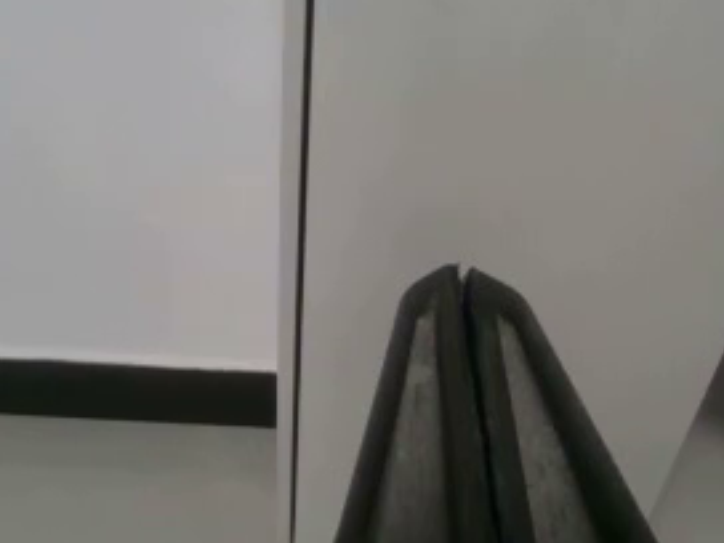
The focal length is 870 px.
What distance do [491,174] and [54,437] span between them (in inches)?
21.53

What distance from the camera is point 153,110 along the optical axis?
2.077 ft

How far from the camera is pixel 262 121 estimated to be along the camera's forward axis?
2.077ft

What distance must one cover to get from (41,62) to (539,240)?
0.393 metres

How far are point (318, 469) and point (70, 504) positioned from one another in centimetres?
33.6

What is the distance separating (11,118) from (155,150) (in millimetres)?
102

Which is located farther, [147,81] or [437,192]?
[147,81]

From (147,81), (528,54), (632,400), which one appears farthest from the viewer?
(147,81)

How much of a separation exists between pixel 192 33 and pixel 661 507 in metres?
0.466

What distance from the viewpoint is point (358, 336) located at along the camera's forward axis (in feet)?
1.393

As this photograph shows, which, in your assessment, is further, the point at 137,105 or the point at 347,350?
the point at 137,105

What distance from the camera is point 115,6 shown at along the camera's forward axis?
23.32 inches

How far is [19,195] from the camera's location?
673mm

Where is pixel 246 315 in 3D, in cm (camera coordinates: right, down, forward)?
(-9.8, 3.7, 73.7)

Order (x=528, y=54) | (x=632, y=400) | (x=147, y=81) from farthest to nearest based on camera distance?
(x=147, y=81) → (x=632, y=400) → (x=528, y=54)

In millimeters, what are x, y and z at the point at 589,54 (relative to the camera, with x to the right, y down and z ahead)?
(89, -85, 347)

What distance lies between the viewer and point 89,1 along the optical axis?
59.2 cm

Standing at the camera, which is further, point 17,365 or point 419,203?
point 17,365

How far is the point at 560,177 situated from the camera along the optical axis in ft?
1.242

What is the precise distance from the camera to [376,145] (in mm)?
364

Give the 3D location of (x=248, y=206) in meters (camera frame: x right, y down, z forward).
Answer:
(-0.087, -0.049, 0.676)

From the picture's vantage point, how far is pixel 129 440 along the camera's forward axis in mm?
774

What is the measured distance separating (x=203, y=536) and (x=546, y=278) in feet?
1.394
